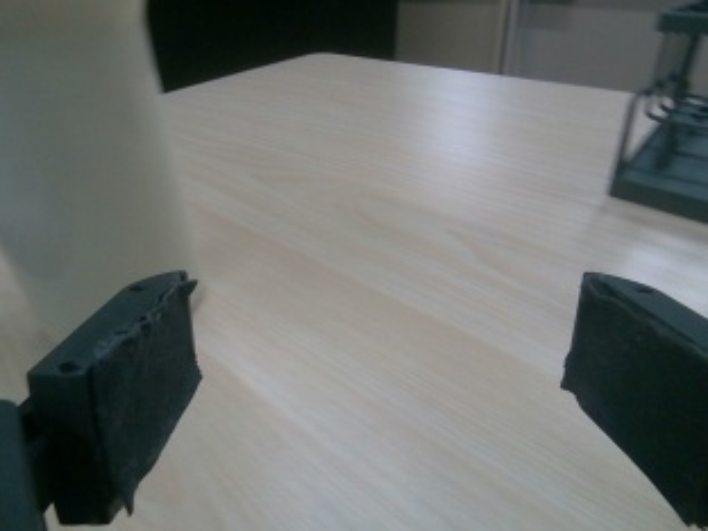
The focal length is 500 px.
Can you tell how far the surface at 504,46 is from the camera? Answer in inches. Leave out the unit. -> 64.4
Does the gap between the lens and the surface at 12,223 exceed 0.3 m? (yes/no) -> no
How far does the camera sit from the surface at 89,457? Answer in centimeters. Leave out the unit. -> 6.4
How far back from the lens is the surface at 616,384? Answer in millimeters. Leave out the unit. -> 85
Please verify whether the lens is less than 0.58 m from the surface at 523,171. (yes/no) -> yes
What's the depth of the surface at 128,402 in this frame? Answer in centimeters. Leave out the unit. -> 7.1
